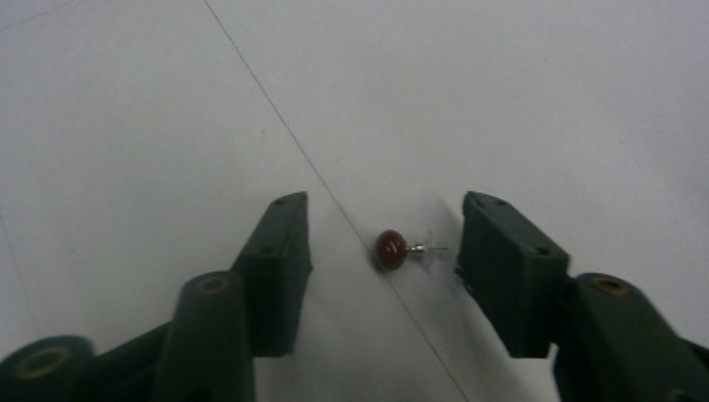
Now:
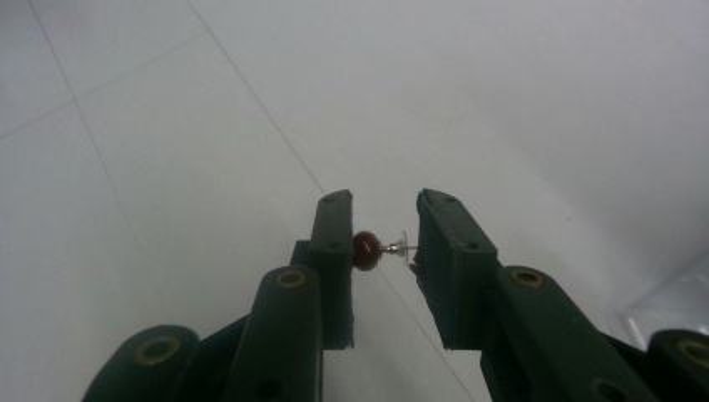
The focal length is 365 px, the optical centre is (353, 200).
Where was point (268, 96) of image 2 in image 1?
[267, 63]
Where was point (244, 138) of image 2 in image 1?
[226, 130]
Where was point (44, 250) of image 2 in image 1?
out of view
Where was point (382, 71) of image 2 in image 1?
[448, 36]
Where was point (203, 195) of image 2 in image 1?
[151, 225]
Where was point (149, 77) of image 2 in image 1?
[73, 19]
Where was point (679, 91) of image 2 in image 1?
out of view
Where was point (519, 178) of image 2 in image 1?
[676, 227]
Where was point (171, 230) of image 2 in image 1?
[92, 286]
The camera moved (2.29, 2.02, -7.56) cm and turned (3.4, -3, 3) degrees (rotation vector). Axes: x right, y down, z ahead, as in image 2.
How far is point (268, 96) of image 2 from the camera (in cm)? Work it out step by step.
Match in image 1: (267, 63)
Lens distortion: small
With the camera's turn undone = (267, 63) rotated by (-3.4, 3, -3) degrees = (282, 93)
Disparity in x = 282 - 268 = 14 px
Pixels from centre = 282 - 353 = -71 px
Depth = (focal length · move right - pixels from centre · move ahead) / disparity = (365 · 2.29 - (-71) · (-7.56)) / 14 = (835.85 - 536.76) / 14 = 299.09 / 14 = 21.4 cm
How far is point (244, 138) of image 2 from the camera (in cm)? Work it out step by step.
Match in image 1: (226, 130)
Lens distortion: small
With the camera's turn undone = (226, 130) rotated by (-3.4, 3, -3) degrees = (245, 159)
Disparity in y = 159 - 138 = 21 px
Pixels from centre = 159 - 200 = -41 px
Depth = (focal length · move down - pixels from centre · move ahead) / disparity = (365 · 2.02 - (-41) · (-7.56)) / 21 = (737.3 - 309.96) / 21 = 427.34 / 21 = 20.3 cm
